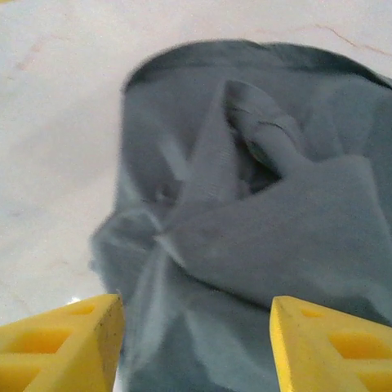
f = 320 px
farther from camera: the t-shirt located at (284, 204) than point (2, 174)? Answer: No.
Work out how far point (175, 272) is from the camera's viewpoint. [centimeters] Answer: 15.7 centimeters.
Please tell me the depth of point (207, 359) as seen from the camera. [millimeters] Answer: 143 millimeters.
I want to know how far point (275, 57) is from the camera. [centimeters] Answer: 27.6 centimeters.
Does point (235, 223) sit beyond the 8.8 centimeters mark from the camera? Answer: Yes.
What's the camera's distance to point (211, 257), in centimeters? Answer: 15.4 centimeters.
